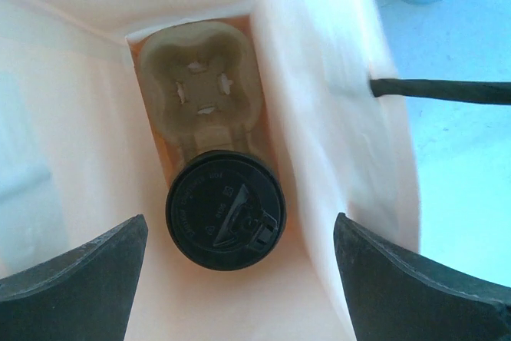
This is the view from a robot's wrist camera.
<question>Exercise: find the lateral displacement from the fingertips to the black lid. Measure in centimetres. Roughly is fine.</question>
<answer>left: 1 cm</answer>
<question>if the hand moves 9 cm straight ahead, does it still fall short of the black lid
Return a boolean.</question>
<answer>false</answer>
